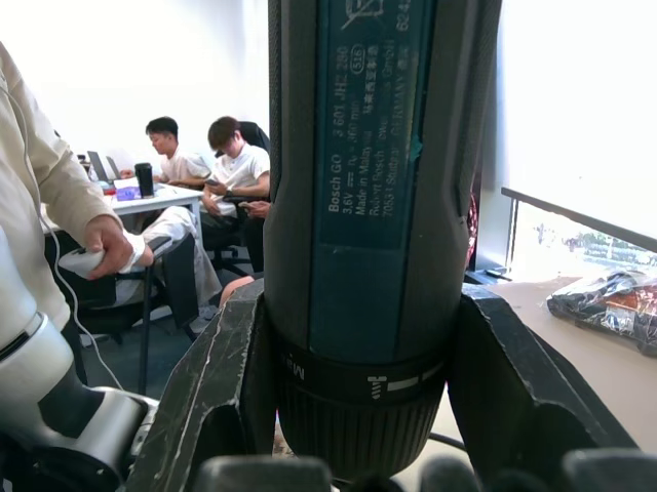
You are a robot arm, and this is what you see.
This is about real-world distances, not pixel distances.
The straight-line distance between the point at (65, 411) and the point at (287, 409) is 27.8cm.
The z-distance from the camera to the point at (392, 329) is 6.8cm.
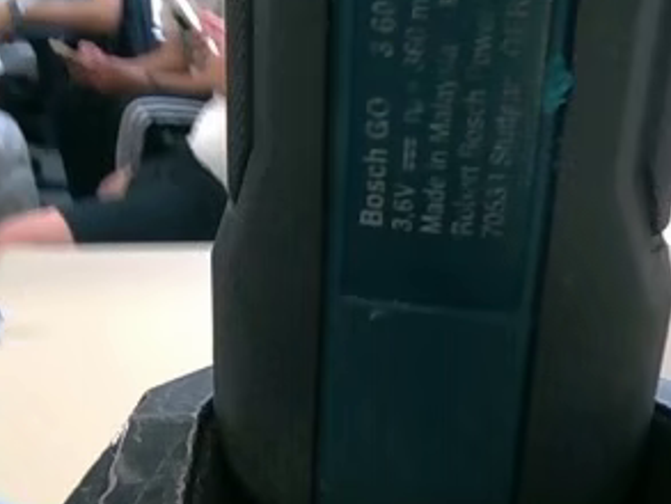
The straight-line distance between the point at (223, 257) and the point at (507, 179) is 2.3cm.
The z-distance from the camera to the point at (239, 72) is 6.5cm.
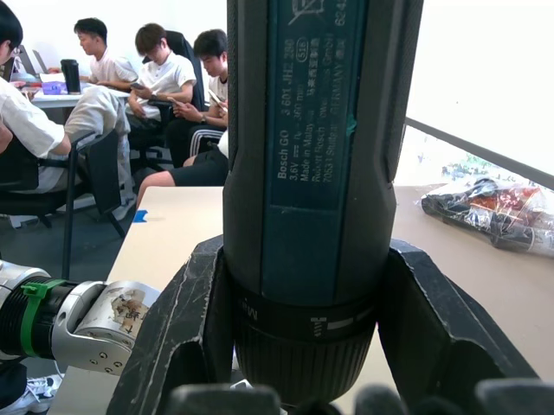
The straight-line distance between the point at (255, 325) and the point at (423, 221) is 59.1cm.
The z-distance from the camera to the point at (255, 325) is 7.5cm.
